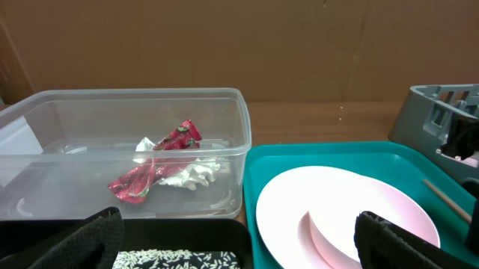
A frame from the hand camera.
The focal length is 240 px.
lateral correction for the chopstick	28.4 cm to the right
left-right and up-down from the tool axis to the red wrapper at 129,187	12.3 cm to the left, 9.8 cm down
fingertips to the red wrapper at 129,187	21.3 cm
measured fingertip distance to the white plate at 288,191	23.4 cm
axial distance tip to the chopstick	16.5 cm
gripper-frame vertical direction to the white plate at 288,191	down
